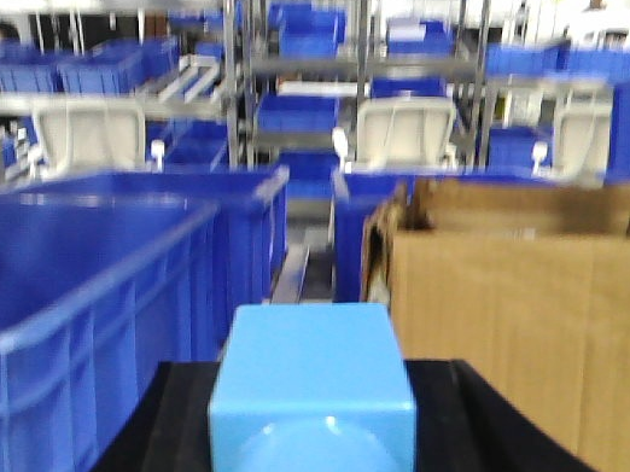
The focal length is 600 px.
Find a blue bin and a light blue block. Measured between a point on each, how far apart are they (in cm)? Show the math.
Blue bin: at (10, 401), depth ~ 22.9 cm
Light blue block: at (313, 407), depth ~ 8.5 cm
Gap across the image ~ 12.0 cm
Depth gap = 22.9 - 8.5 = 14.4 cm
Total distance = sqrt(gap across the image**2 + depth gap**2) = sqrt(12.0**2 + 14.4**2) = 18.7 cm
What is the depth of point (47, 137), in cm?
212.9
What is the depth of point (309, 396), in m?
0.086
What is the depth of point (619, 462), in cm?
32.2
